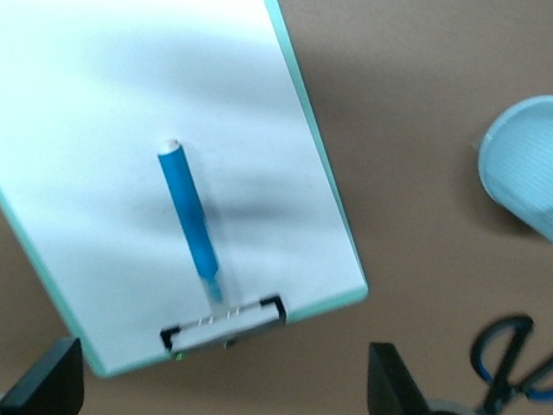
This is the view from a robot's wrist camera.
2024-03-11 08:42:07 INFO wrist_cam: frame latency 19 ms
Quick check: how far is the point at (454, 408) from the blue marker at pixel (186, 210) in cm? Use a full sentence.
The distance of the point at (454, 408) from the blue marker at pixel (186, 210) is about 28.1 cm.

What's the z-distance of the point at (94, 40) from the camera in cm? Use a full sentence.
The estimated depth of the point at (94, 40) from the camera is 29.2 cm.

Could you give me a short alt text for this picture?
A robot gripper's view of a clipboard, a blue marker, scissors and a light blue container on a brown surface.

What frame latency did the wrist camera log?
19 ms

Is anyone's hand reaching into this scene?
No, none is visible.

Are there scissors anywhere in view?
Yes, a pair with dark handles is partly visible at the lower right.

